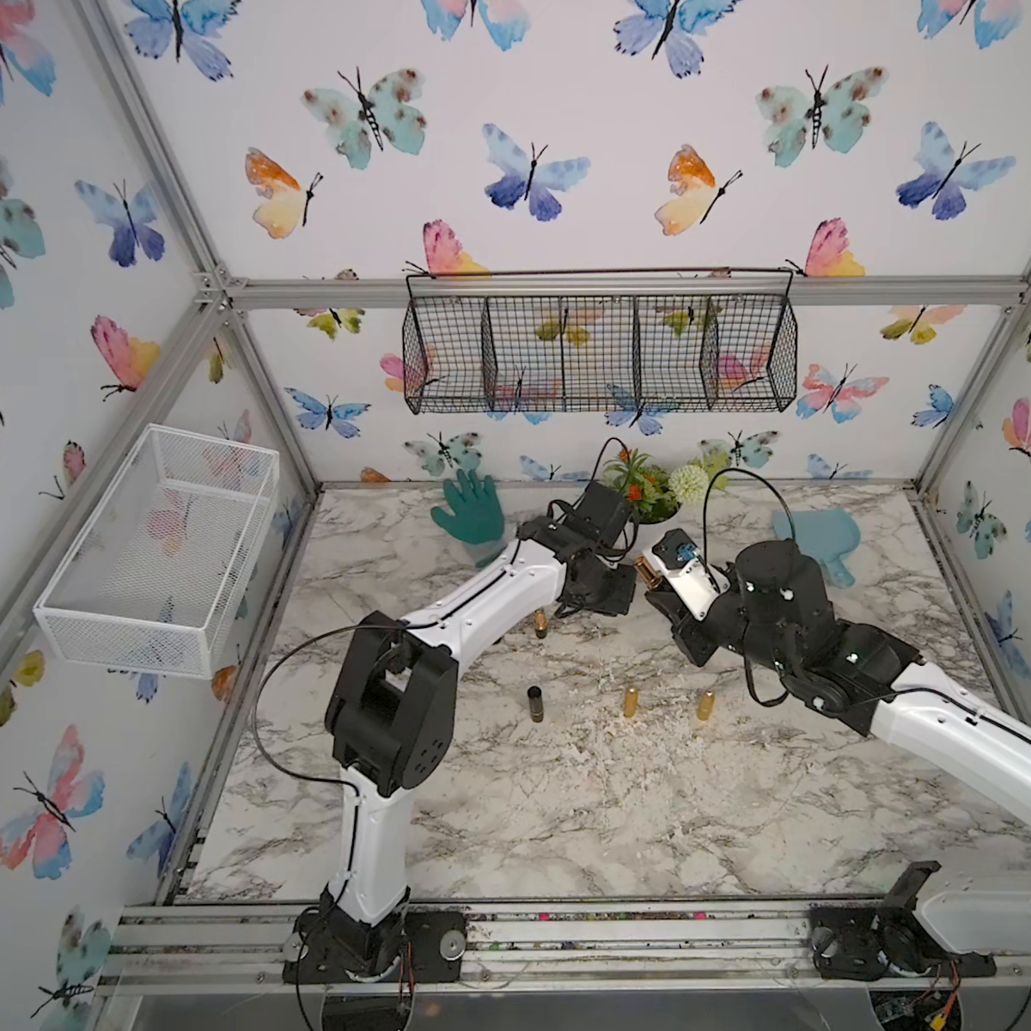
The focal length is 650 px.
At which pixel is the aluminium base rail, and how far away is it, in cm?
(649, 942), 76.7 cm
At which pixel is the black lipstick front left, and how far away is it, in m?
(537, 708), 0.907 m
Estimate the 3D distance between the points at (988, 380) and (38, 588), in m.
1.288
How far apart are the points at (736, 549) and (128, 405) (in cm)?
90.6
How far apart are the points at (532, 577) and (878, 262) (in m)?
0.726
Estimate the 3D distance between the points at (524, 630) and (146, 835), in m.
0.558
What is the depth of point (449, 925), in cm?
76.8
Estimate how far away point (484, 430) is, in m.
1.183
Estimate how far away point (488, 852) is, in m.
0.825
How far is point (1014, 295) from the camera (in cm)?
95.2
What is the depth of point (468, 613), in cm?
56.7
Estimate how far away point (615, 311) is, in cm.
96.1
